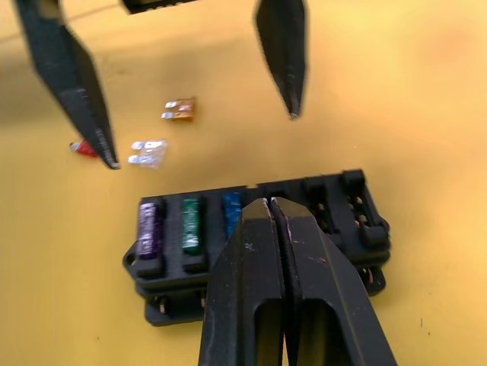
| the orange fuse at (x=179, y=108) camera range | 17.3 centimetres. |
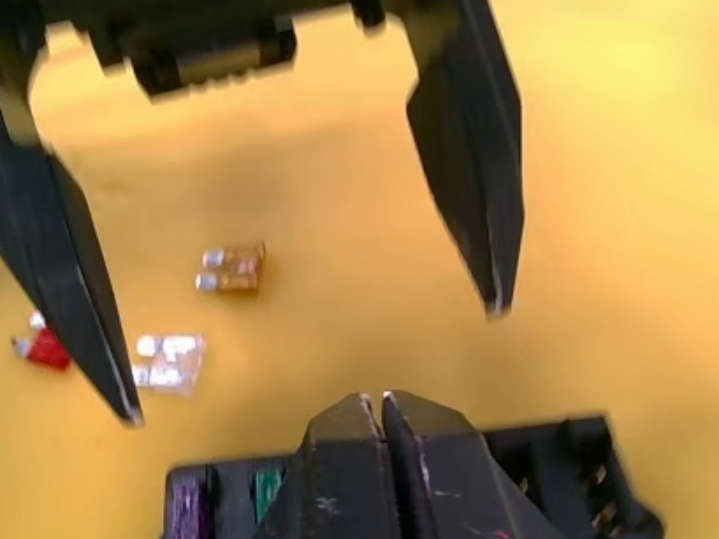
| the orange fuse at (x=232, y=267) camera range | 19.5 centimetres. |
